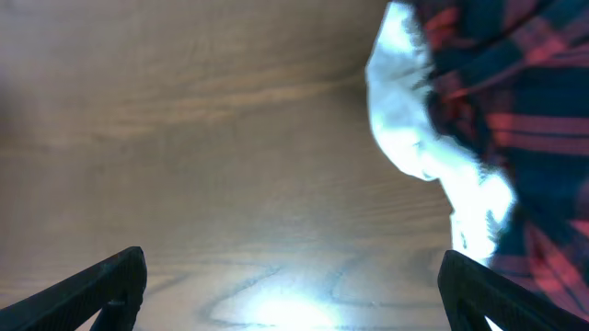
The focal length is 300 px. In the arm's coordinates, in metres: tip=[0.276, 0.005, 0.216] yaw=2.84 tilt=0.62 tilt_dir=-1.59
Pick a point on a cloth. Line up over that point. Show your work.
Cloth: pixel (508, 100)
Going straight down, the gripper lands at: (334, 232)
Gap right in the image ~ 0.144 m
Gap up in the image ~ 0.109 m
Image right, in the arm's axes = (cos(yaw), sin(yaw)) = (cos(2.84), sin(2.84)) = (-0.955, 0.297)
Image up, in the arm's axes = (-sin(yaw), cos(yaw)) = (-0.297, -0.955)
Move = gap right * image right + gap up * image up = 0.144 * (-0.955, 0.297) + 0.109 * (-0.297, -0.955) = (-0.170, -0.061) m
New position = tip + move = (0.276, 0.005) + (-0.170, -0.061) = (0.106, -0.056) m
Length of the move = sqrt((-0.170)**2 + (-0.061)**2) = 0.181 m
Already lined up (within 0.02 m)? 0.181 >= 0.02, so no
